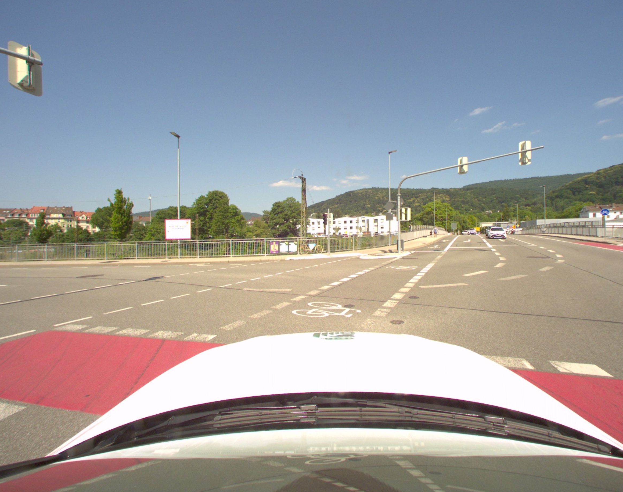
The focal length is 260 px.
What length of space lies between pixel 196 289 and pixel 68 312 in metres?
2.63

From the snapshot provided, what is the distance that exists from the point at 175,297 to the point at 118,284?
145 inches

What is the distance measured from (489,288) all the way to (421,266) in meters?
4.81

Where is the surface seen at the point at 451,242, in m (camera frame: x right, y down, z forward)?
(15.31, -0.41, 27.18)

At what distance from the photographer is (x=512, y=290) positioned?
5998mm

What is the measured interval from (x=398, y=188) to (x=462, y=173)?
4.02 metres

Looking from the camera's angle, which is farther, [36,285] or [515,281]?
[36,285]

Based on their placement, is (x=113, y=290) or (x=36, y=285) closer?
(x=113, y=290)

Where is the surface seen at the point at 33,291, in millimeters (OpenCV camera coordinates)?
(-8740, 1385, 9050)

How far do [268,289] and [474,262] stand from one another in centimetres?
956

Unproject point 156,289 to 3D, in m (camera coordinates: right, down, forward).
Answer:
(-4.56, 1.26, 8.22)

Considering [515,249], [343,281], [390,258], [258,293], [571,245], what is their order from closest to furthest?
1. [258,293]
2. [343,281]
3. [390,258]
4. [515,249]
5. [571,245]

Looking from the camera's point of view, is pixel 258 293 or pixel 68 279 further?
pixel 68 279

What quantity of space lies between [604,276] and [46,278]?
20548 millimetres

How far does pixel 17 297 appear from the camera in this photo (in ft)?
26.8

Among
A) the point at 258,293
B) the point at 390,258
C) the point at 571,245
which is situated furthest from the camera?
the point at 571,245

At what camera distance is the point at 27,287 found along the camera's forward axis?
32.6 feet

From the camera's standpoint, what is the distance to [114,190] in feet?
71.4

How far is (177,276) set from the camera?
36.1 ft

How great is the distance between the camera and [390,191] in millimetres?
24940

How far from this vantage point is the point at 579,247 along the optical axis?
671 inches

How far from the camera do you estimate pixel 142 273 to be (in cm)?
1244

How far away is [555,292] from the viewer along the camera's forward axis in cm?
567
